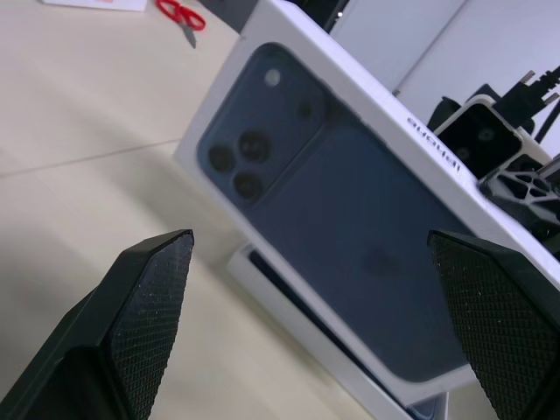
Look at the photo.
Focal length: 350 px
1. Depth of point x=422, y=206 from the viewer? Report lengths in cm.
16.1 centimetres
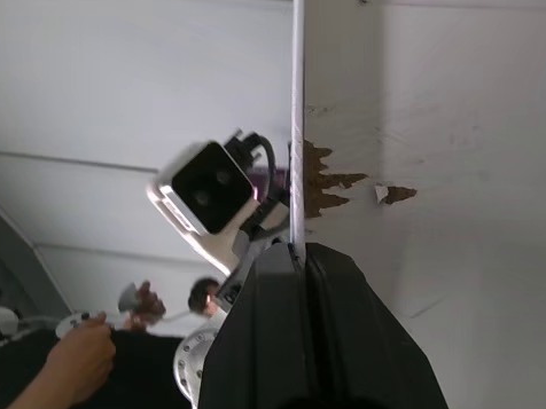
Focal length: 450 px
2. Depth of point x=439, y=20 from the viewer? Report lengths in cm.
13.0 centimetres
